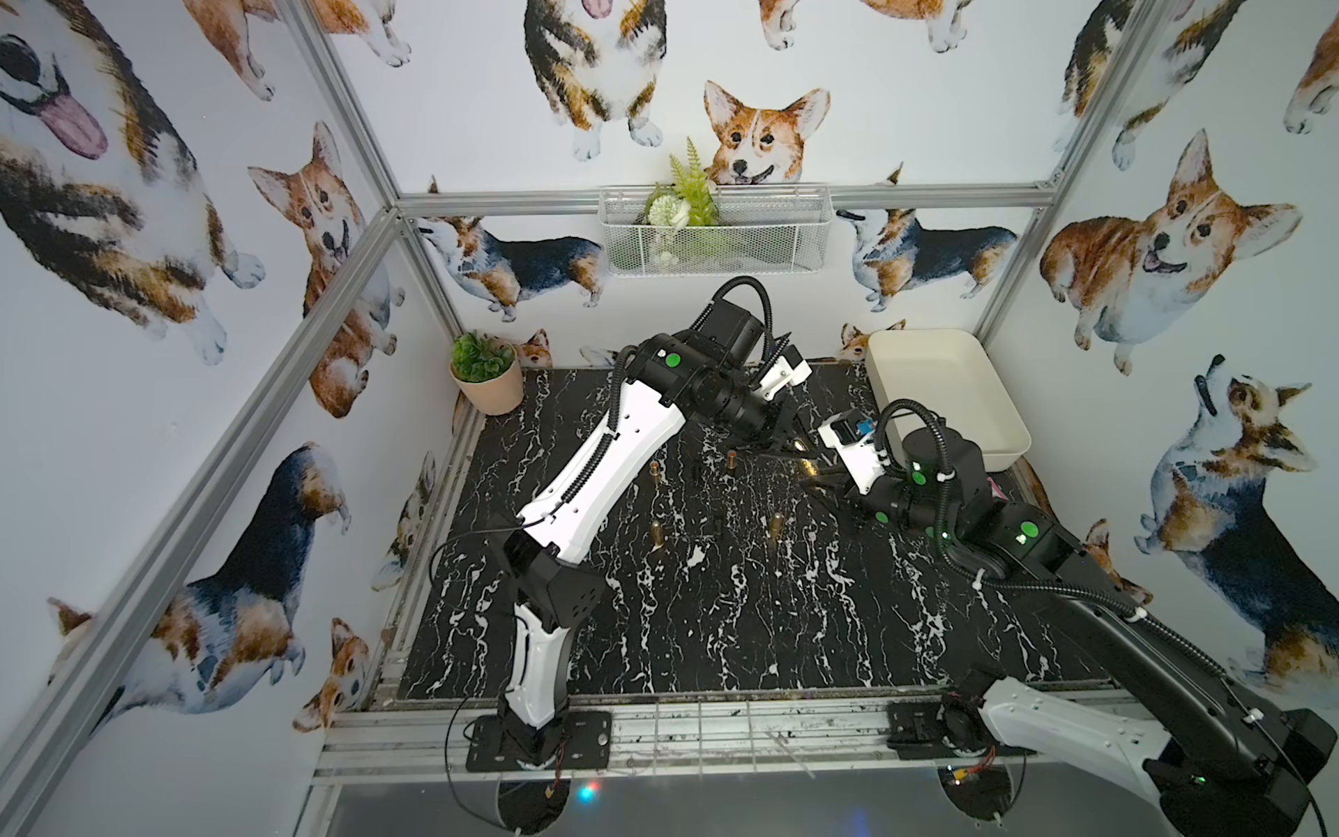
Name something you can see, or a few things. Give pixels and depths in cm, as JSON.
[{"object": "small potted green plant", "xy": [487, 370], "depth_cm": 105.2}, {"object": "artificial fern with white flower", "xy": [687, 199], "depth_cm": 83.2}, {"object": "aluminium front rail frame", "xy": [770, 737], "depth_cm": 76.2}]
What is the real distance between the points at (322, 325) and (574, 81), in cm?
52.3
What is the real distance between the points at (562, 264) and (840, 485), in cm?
74.5
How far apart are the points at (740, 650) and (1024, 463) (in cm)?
72.5
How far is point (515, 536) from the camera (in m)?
0.479
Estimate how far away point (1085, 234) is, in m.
0.913
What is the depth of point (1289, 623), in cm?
60.5
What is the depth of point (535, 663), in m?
0.574
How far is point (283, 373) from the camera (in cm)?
65.7
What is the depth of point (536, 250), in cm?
103.7
